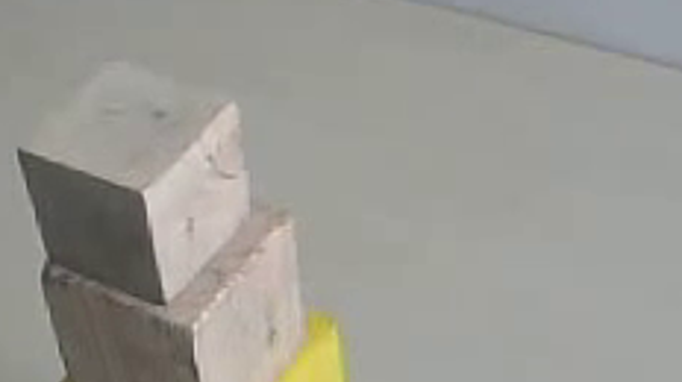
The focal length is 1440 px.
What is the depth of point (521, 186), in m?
0.684
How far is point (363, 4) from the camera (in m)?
0.804
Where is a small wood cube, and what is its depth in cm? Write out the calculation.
Location: (133, 174)
Edges: (36, 139), (243, 222)
Size in the image = √((243 − 36)² + (222 − 139)²) = 223 px
Actual size ≈ 5.7 cm
Distance = focal length × actual size ÷ size in the image = 1440 × 5.7 ÷ 223 = 36.8 cm
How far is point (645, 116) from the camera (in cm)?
71.3
